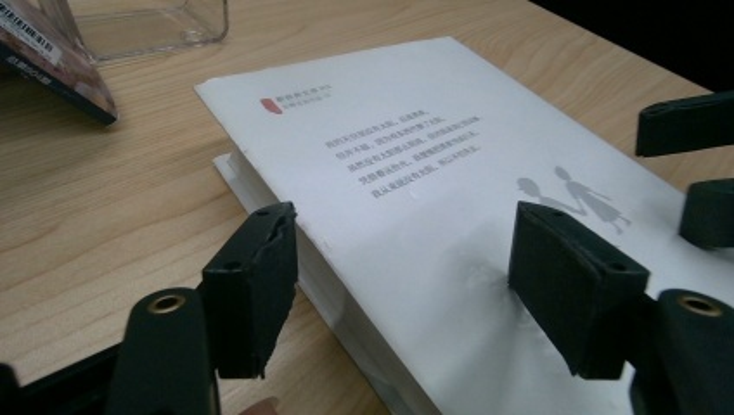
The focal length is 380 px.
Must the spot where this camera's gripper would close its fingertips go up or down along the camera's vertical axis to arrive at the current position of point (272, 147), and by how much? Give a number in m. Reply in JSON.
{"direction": "up", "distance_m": 0.026}

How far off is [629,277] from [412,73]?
144mm

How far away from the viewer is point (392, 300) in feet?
0.292

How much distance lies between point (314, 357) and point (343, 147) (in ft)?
0.228

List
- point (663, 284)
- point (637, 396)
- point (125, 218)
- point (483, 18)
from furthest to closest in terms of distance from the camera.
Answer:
point (483, 18) > point (125, 218) > point (663, 284) > point (637, 396)

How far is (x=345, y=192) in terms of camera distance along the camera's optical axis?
0.356 feet

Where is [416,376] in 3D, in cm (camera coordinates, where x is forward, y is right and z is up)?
(7.9, 1.0, -3.5)

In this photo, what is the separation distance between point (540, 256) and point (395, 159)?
6.1 centimetres

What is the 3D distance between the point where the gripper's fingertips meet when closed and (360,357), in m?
0.042

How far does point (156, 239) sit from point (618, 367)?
143 mm

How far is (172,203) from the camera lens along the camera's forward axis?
149 millimetres

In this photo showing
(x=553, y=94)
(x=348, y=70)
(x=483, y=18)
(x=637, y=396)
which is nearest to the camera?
(x=637, y=396)

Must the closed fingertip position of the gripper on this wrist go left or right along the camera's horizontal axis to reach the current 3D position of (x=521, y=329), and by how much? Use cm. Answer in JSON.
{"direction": "right", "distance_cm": 2.8}

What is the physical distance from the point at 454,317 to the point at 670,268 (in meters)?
0.075

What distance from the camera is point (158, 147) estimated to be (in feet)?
0.548

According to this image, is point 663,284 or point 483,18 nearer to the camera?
point 663,284

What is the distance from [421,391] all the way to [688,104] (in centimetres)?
17.6

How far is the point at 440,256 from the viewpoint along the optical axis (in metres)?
0.100

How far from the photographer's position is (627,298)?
0.208ft

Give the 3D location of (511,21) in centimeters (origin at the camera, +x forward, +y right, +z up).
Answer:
(36.0, 13.8, 18.0)

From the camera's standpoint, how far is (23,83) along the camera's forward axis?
0.177 meters

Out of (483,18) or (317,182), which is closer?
(317,182)

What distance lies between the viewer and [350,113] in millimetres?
146

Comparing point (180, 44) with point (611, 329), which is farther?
point (180, 44)

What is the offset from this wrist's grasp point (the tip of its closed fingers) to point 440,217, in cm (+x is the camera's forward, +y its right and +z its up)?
(-0.3, 1.2, 0.5)

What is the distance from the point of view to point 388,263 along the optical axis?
95 mm

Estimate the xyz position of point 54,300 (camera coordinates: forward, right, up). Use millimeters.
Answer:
(117, -98, -29)
